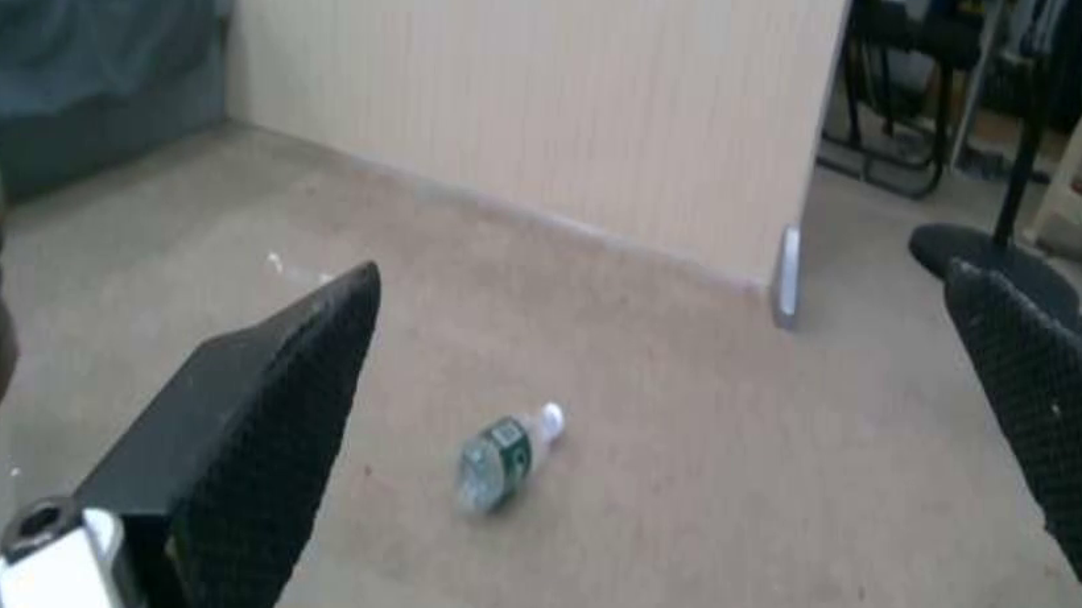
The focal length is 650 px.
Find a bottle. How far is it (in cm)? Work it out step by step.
Pixel: (500, 458)
Endpoints: (483, 430), (529, 475)
Size in the image = √((529 - 483)² + (475 - 430)²) = 64 px
Real size ≈ 6.6 cm
Distance from the camera = focal length × real size / size in the image = 650 × 6.6 / 64 = 67.0 cm
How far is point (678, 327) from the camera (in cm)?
112.0
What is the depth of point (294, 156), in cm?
137.8
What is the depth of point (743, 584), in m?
0.68
